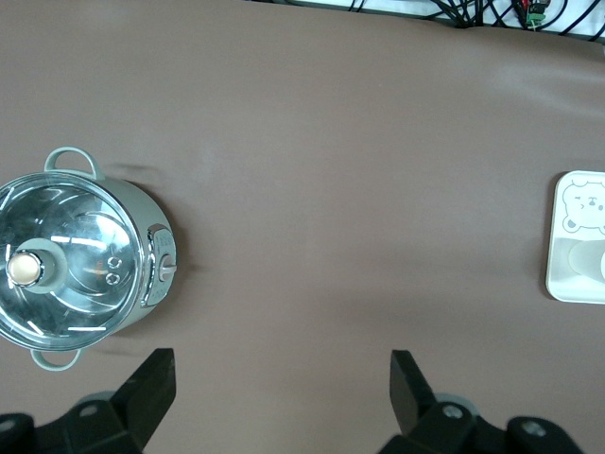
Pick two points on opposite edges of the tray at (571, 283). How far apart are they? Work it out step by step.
Physical size ≈ 22.2 cm
Opposite edges: (575, 171), (575, 302)
Size in the image = 302 - 171 = 131 px
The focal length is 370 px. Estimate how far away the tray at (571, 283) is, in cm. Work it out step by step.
Distance from the camera = focal length · physical size / size in the image = 370 · 22.2 / 131 = 62.7 cm
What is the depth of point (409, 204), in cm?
62.0
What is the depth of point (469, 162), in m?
0.617
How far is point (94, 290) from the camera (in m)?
0.557
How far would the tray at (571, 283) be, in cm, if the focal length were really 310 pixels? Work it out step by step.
Distance from the camera = focal length · physical size / size in the image = 310 · 22.2 / 131 = 52.5 cm
